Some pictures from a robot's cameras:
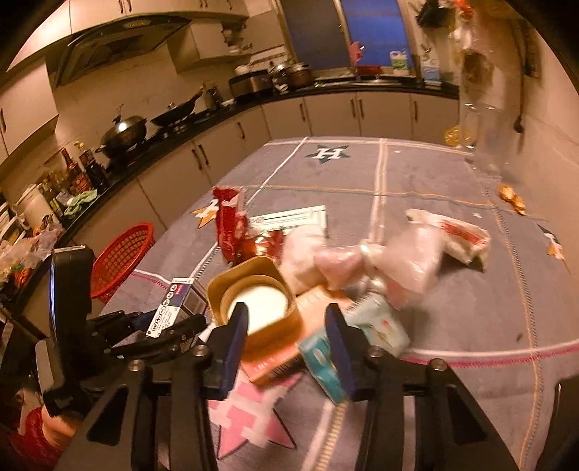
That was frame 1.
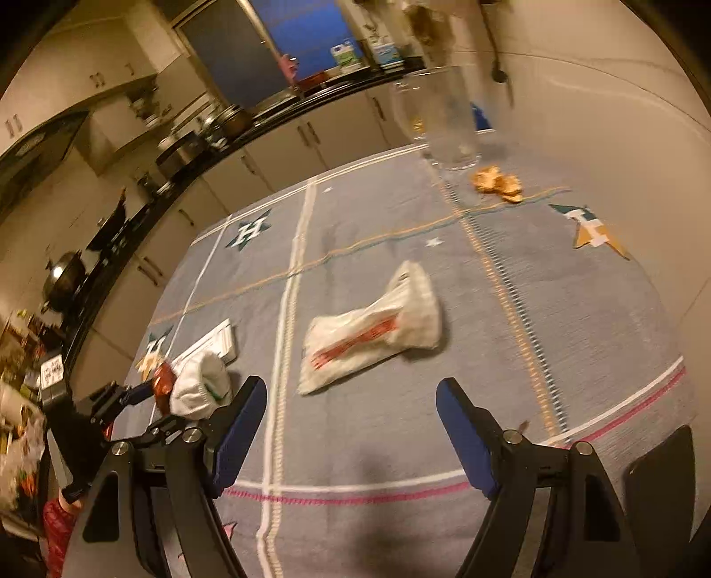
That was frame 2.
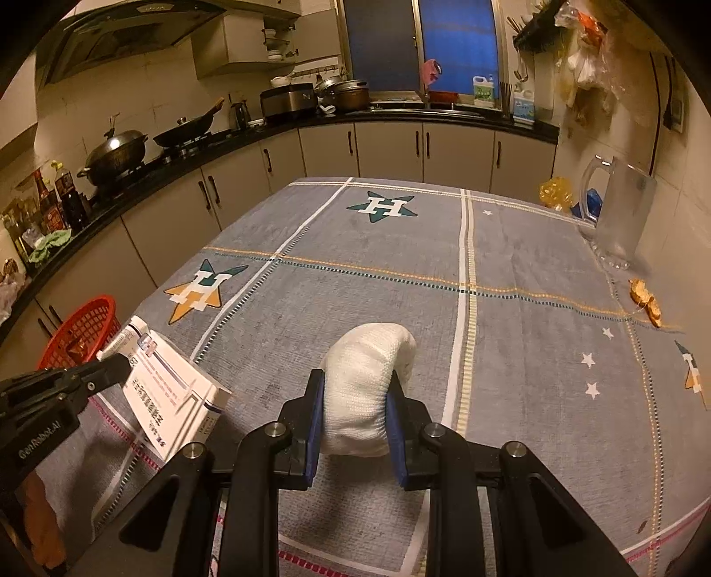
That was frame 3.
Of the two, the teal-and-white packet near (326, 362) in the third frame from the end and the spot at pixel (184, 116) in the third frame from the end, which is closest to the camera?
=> the teal-and-white packet near (326, 362) in the third frame from the end
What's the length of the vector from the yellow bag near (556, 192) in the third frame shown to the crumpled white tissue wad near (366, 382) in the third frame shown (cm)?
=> 88.3cm
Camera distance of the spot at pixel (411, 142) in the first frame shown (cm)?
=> 43.8cm
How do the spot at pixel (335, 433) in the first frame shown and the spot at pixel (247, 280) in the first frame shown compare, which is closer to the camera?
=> the spot at pixel (335, 433) in the first frame shown
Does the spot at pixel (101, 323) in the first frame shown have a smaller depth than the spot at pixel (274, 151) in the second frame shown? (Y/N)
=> Y
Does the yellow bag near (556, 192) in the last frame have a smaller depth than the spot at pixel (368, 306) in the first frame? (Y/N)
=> N
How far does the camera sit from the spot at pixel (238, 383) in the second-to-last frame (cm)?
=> 24.9cm
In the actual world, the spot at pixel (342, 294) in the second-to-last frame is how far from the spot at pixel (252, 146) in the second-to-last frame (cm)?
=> 142.9cm
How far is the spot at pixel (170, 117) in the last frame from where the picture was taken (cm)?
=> 98.8cm
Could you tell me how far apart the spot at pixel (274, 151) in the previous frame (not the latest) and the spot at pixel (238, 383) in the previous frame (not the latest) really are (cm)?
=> 143.4cm
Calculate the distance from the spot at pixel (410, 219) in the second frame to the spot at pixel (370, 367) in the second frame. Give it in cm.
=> 18.2cm
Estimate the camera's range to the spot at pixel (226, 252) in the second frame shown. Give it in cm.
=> 44.2cm
